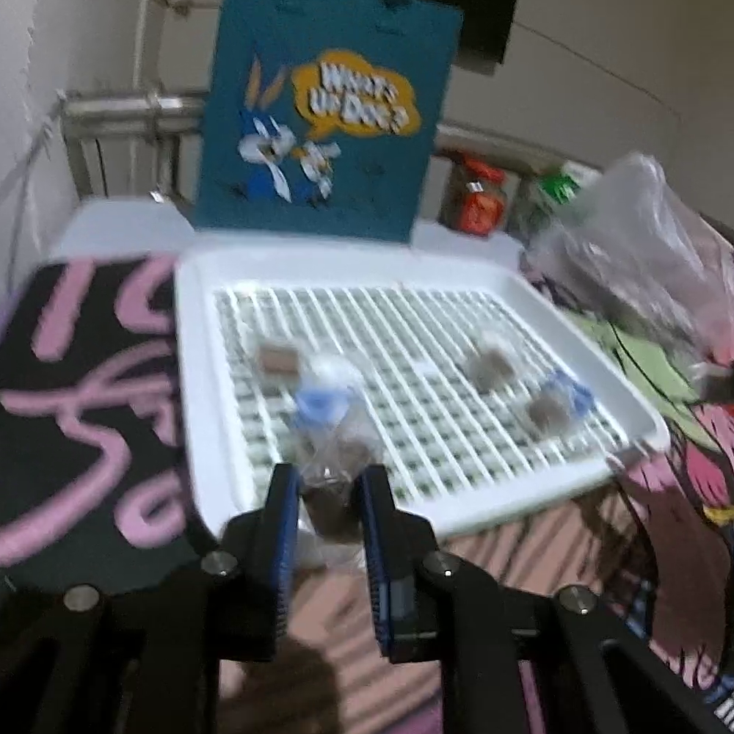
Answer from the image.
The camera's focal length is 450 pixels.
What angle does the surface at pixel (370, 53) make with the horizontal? 86°.
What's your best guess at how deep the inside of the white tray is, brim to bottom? 27mm.
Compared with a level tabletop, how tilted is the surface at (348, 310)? 1°.
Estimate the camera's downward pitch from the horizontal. 37°.
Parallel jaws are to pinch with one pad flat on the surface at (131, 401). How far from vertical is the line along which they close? 0°.
